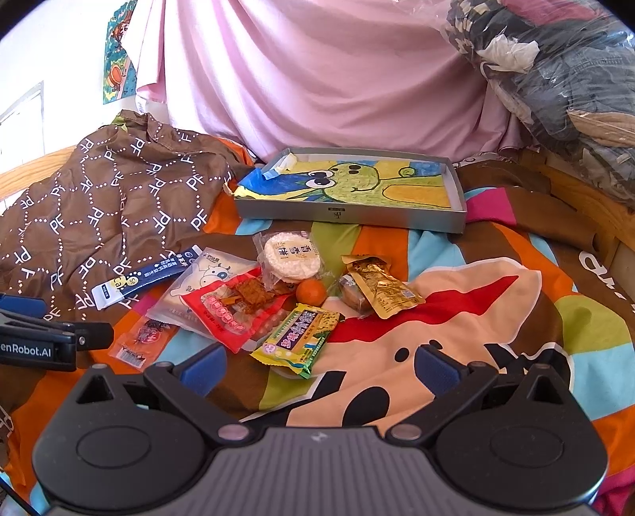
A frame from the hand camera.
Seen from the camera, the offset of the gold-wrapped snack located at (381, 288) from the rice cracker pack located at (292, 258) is 4 in to the right, 1 in down and 1 in back.
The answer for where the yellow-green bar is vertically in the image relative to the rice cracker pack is down.
